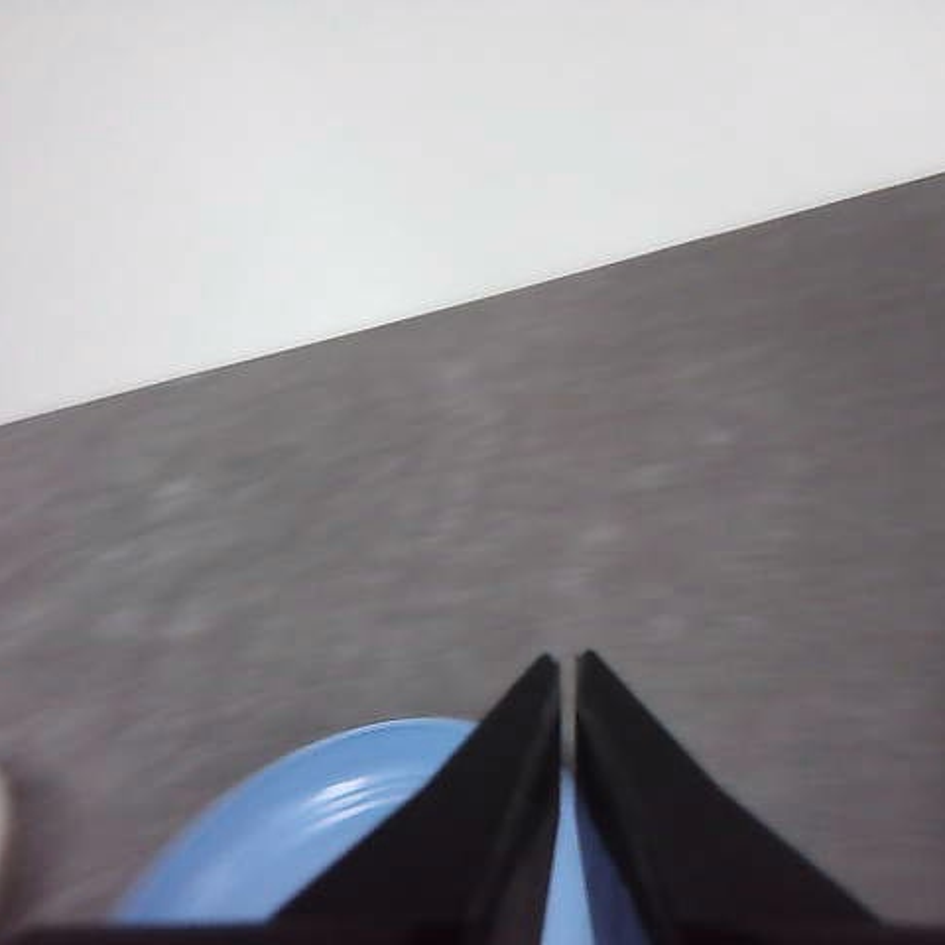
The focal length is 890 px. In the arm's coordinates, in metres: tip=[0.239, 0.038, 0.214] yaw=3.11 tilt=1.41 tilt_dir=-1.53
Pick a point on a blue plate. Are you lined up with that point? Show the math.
Blue plate: pixel (341, 818)
Spot straight below the gripper: below the image
Offset right in the image ≈ -0.164 m
Offset up in the image ≈ 0.143 m
Image right, in the arm's axes = (cos(yaw), sin(yaw)) = (cos(3.11), sin(3.11)) = (-1.000, 0.032)
Image up, in the arm's axes = (-sin(yaw), cos(yaw)) = (-0.032, -1.000)
Move = offset right × image right + offset up × image up = -0.164 × (-1.000, 0.032) + 0.143 × (-0.032, -1.000) = (0.159, -0.148) m
Goal = tip + move = (0.239, 0.038) + (0.159, -0.148) = (0.398, -0.110) m
Distance to move = √(0.159² + (-0.148)²) = 0.217 m
Lined up (within 0.02 m)? 0.217 ≥ 0.02, so no
